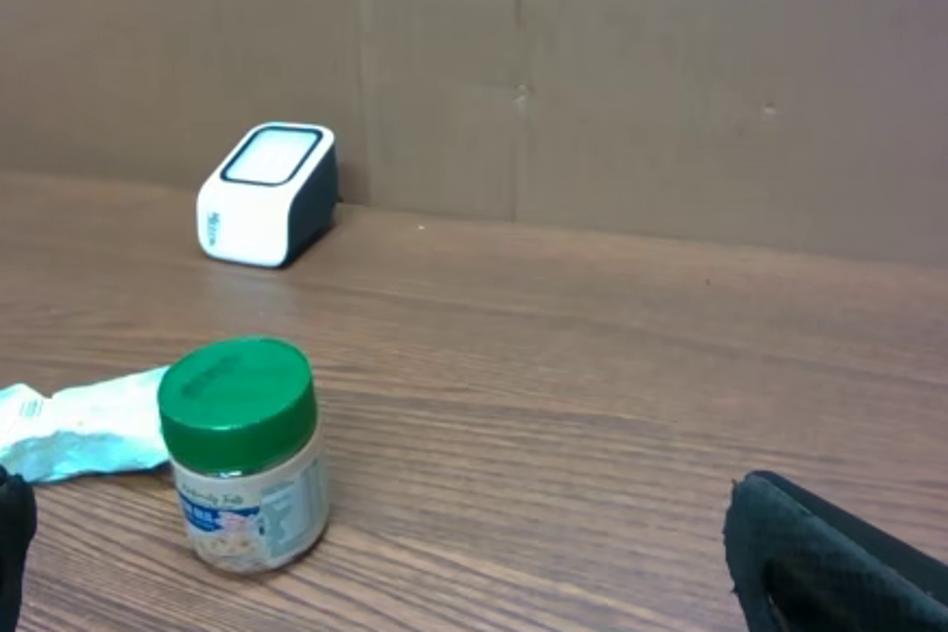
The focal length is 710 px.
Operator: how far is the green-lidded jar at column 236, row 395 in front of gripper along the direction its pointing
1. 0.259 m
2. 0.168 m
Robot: 2.
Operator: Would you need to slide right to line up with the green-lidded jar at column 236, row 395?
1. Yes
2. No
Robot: 2.
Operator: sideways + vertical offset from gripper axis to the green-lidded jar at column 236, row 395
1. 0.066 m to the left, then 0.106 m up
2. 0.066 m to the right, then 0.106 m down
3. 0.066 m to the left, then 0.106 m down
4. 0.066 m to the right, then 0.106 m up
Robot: 3.
